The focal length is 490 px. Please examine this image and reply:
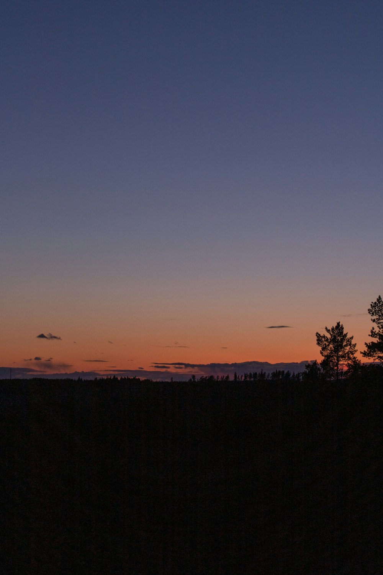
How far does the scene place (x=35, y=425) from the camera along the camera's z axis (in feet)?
63.3

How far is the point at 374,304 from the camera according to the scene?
167ft

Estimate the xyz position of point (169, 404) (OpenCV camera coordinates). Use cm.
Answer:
(-88, 469, 1955)

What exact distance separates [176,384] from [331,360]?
3808 cm

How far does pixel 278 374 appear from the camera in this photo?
22.2m

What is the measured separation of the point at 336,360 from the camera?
5747 centimetres

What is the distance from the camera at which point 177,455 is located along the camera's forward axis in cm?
1588

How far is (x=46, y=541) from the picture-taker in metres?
12.0

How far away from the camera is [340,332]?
5734 centimetres

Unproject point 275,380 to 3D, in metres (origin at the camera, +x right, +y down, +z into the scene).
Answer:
(3.59, 3.93, 20.83)

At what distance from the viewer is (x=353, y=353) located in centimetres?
5678

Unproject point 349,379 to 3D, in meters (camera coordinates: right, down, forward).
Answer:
(6.15, 3.60, 19.12)

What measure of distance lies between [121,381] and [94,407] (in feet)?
33.4

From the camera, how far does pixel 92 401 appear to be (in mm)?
20250
